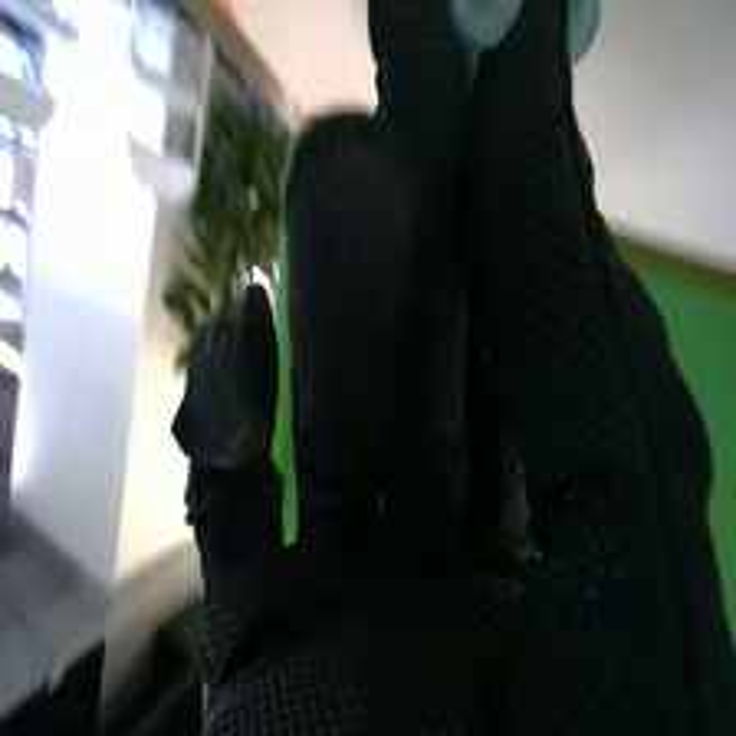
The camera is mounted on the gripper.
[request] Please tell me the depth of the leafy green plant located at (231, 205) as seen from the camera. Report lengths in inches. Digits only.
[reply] 99.8
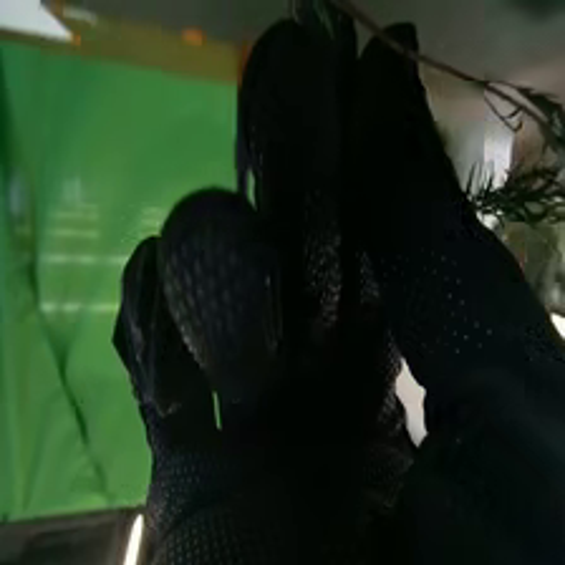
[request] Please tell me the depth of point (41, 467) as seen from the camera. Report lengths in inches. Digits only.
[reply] 44.2
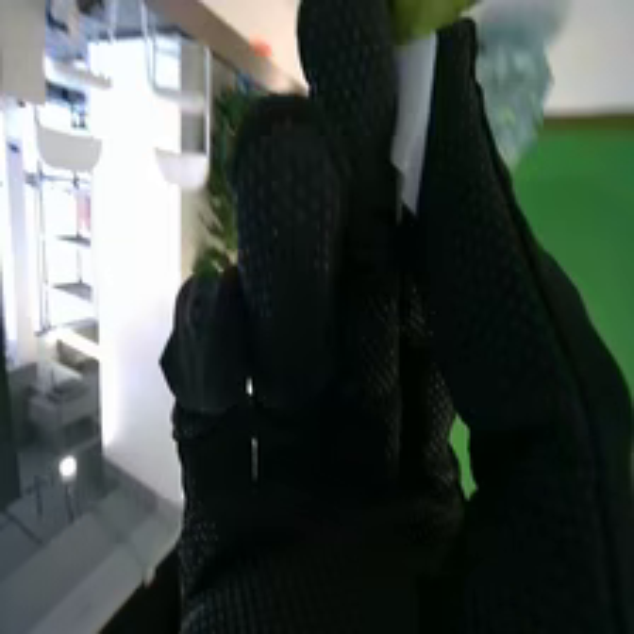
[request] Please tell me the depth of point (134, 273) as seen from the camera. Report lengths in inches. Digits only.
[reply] 110.8
